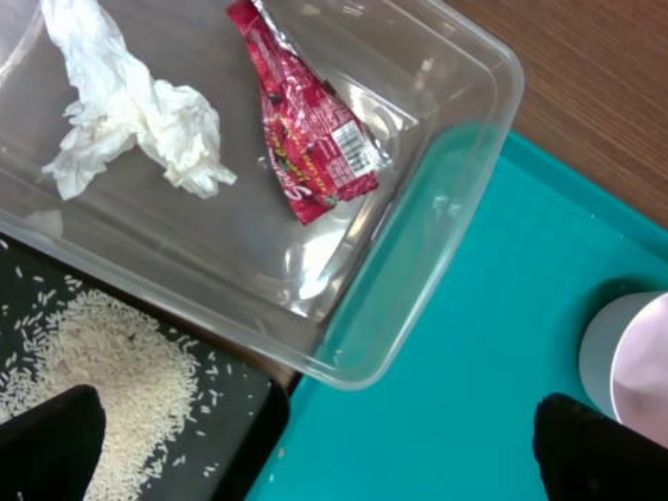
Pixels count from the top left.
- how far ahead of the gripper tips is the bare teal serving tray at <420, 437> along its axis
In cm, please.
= 17.0
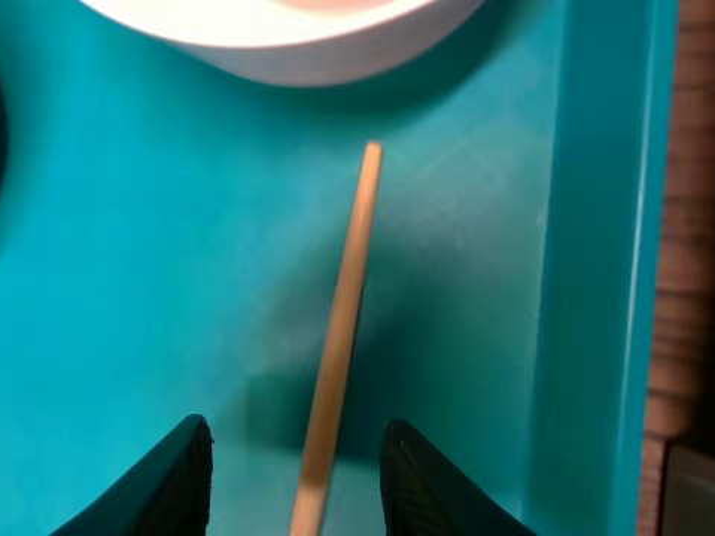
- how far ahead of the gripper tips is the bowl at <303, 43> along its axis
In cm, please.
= 1.4
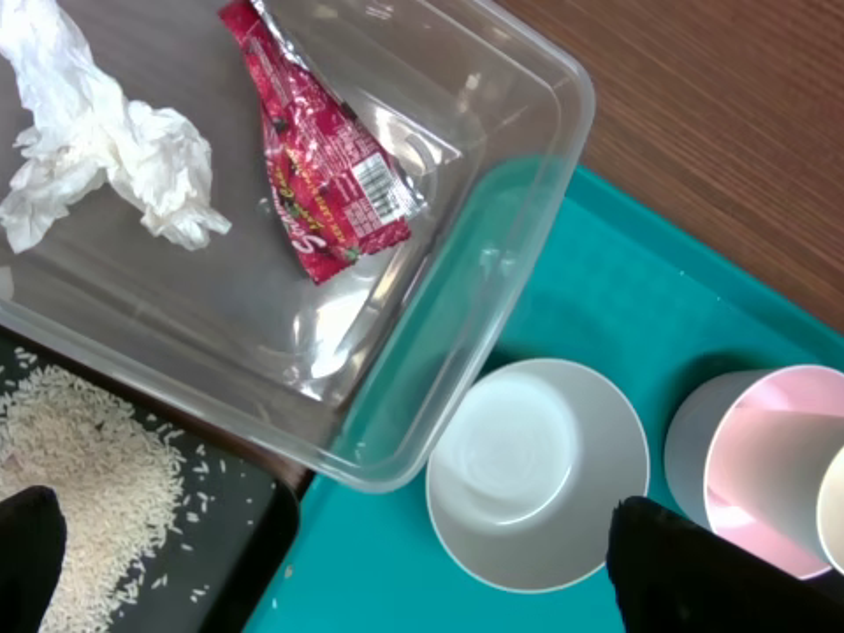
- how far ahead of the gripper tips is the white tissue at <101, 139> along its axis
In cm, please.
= 17.6
